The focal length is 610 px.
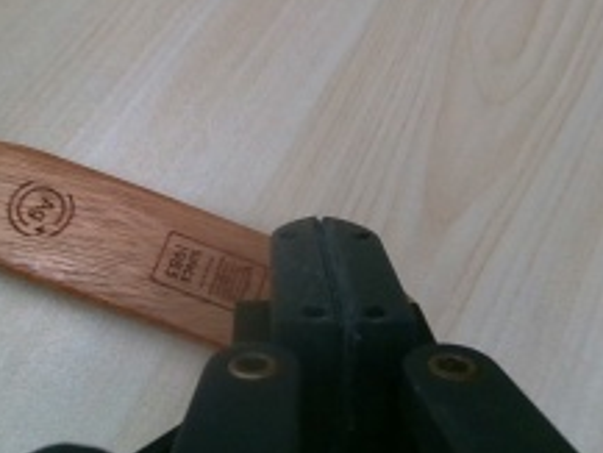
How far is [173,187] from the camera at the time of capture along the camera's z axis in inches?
4.93

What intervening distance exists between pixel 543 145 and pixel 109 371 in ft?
0.37

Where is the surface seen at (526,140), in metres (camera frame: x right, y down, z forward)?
(0.054, -0.021, 0.151)

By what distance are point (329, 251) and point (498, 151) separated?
0.07m

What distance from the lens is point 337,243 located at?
0.09 meters

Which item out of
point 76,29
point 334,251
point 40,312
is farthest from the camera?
point 76,29

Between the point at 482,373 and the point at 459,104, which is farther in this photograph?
the point at 459,104

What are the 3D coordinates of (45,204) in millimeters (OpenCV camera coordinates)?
(-48, -4, 110)

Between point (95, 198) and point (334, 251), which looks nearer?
point (334, 251)

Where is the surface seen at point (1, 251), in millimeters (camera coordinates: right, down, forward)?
(-55, 5, 106)

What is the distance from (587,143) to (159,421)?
121 mm

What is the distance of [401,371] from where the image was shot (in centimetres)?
7.1

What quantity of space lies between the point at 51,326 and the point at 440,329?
0.256 feet

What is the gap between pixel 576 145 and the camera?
0.504 feet

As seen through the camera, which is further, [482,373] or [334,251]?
[334,251]

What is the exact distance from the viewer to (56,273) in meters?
0.11

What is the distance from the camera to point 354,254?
9.0 centimetres

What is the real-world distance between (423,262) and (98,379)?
0.233ft

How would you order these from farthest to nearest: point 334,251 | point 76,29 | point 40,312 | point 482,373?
point 76,29 > point 40,312 > point 334,251 > point 482,373

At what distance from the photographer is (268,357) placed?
0.227 feet

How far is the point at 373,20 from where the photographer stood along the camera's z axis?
152 mm

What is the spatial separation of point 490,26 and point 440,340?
0.278 ft

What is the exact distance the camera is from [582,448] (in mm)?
128
